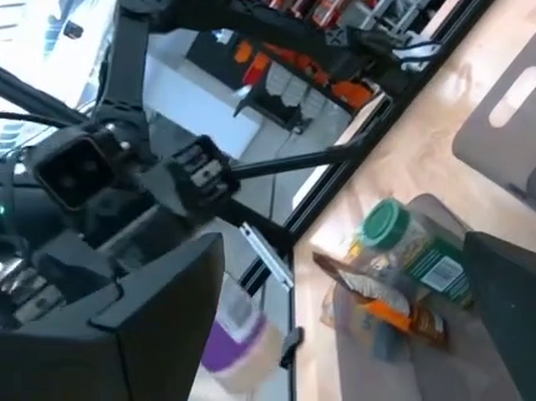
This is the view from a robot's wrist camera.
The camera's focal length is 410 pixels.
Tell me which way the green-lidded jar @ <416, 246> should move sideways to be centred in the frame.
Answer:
Left.
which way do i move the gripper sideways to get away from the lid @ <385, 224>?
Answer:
Left.
